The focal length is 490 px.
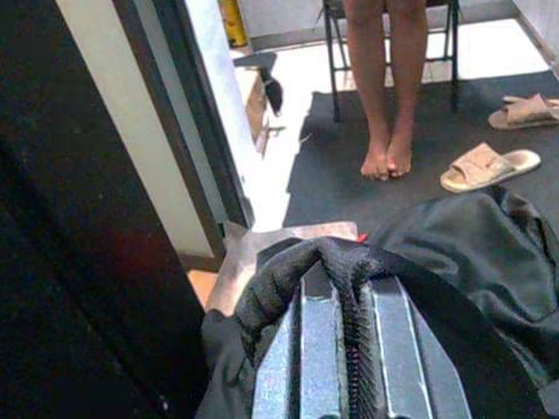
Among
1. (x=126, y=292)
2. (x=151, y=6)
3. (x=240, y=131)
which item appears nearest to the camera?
(x=126, y=292)

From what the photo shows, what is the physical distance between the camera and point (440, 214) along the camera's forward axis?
1.314 ft

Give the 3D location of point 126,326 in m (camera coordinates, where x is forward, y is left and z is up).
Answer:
(0.330, 0.103, -0.080)

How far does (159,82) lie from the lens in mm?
911

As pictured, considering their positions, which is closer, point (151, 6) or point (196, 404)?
point (196, 404)

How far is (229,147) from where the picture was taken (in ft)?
3.954

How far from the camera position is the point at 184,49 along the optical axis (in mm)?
1009

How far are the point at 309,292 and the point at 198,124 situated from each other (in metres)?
1.056

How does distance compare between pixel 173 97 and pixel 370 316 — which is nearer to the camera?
pixel 370 316

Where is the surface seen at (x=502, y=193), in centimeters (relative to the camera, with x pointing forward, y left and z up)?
(40.8, -18.8, 1.3)

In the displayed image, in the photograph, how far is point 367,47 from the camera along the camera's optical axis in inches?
53.23

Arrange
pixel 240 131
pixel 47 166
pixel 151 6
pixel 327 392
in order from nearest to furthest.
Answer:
pixel 327 392, pixel 47 166, pixel 151 6, pixel 240 131

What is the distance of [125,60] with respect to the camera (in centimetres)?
90.7

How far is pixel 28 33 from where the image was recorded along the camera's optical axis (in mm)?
261

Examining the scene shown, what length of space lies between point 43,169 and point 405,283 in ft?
0.748

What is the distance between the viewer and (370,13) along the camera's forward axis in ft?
4.286

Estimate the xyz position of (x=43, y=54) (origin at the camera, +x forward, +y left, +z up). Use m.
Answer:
(0.272, 0.132, 0.087)

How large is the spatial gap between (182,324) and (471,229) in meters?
0.249

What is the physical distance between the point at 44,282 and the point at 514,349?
0.275 meters

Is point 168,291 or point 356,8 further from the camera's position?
point 356,8

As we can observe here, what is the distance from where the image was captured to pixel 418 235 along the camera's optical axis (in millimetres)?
393

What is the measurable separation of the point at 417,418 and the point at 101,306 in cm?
27.5
